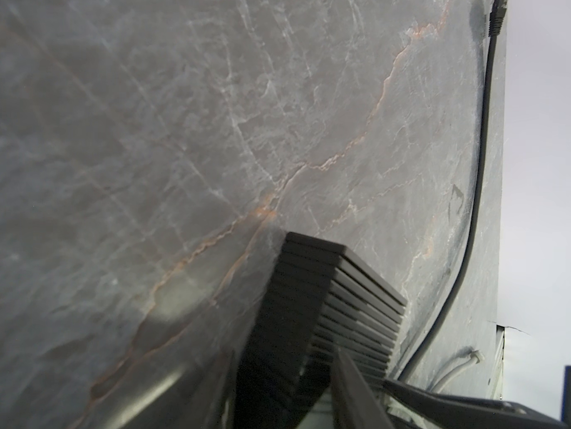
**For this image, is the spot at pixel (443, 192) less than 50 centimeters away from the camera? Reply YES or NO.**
YES

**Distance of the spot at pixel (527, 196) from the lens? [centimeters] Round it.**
47 centimeters

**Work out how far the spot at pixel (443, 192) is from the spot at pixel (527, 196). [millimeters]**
336 millimeters

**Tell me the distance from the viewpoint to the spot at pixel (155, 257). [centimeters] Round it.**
8 centimeters

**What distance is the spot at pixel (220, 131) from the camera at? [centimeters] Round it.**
9 centimeters

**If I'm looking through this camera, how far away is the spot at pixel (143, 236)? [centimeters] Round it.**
8 centimeters

